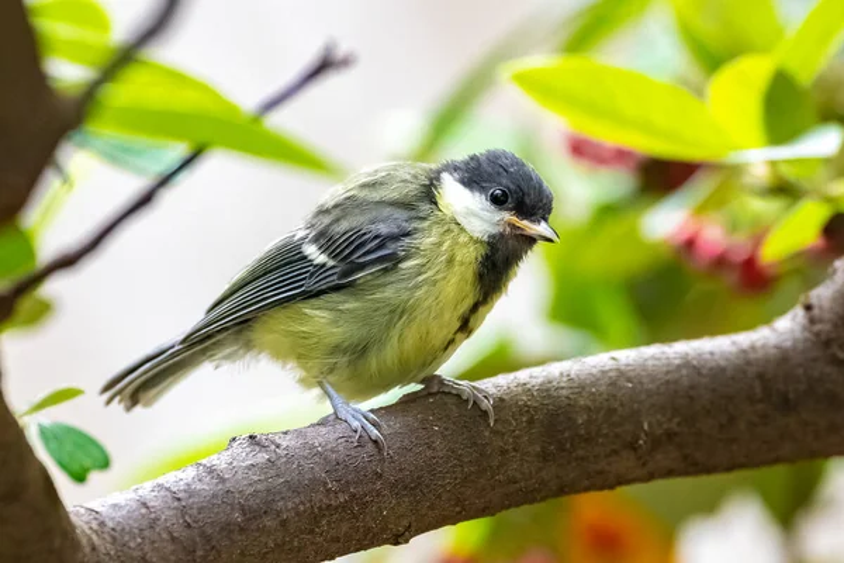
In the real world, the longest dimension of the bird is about 11.8 cm.
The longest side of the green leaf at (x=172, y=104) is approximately 6.7 cm.
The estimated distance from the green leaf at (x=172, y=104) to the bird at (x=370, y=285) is 7.0 cm.
